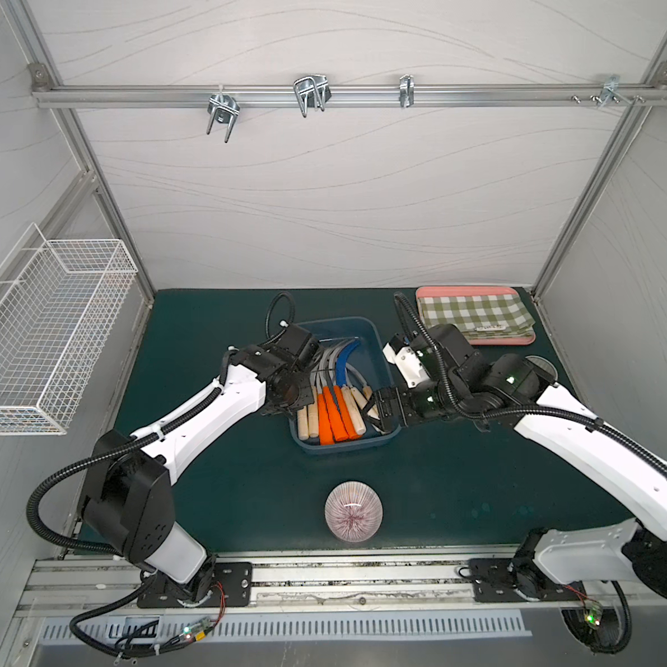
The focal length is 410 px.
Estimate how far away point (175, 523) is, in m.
0.480
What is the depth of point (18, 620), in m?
0.719
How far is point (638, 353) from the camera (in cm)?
80.4
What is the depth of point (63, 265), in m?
0.812
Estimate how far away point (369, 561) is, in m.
0.785
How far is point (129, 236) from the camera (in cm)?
109.1
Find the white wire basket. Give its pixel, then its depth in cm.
(21, 358), 69.2 cm
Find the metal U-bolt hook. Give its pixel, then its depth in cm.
(311, 91), 78.4 cm
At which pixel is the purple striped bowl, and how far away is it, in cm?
(353, 511), 82.4 cm
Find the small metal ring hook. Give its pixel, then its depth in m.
(407, 95), 0.792 m
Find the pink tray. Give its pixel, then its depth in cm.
(423, 293), 124.8 cm
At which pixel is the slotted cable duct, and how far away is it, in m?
(125, 628), 0.728 m
